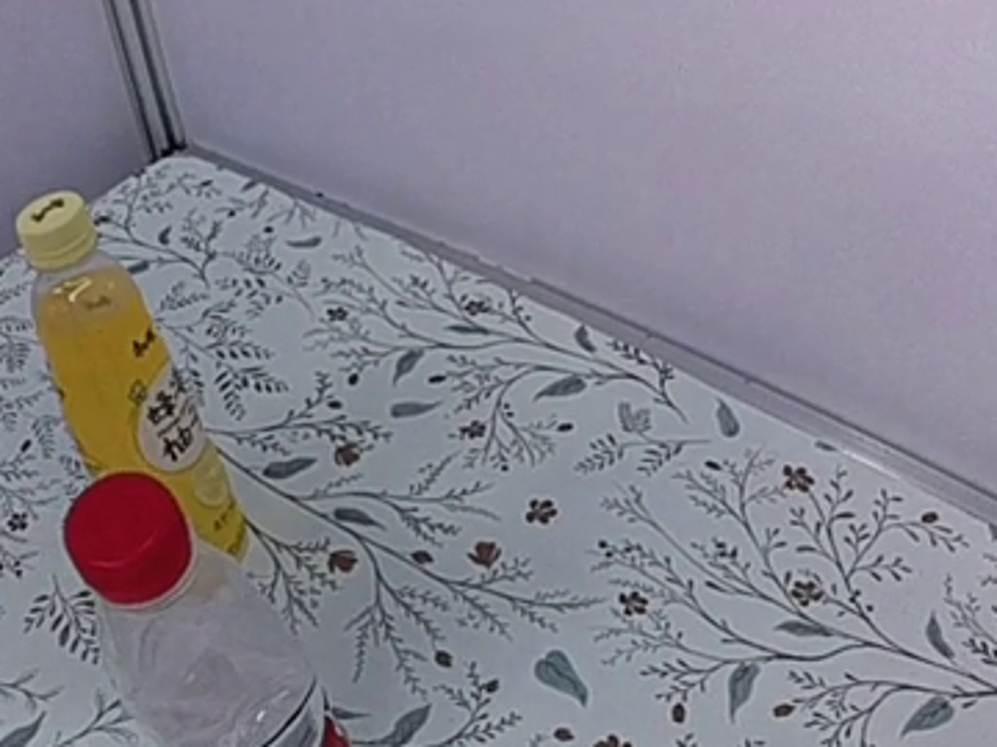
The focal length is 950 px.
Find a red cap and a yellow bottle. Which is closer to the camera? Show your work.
Red cap: at (128, 540), depth ≈ 22.7 cm
Yellow bottle: at (128, 402), depth ≈ 39.3 cm
Depths: 22.7 < 39.3
Closer to the camera: red cap
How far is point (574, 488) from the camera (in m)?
0.51
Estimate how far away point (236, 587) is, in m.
0.26
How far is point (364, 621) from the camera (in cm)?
46.2
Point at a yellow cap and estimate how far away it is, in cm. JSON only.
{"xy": [54, 225], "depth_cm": 34.6}
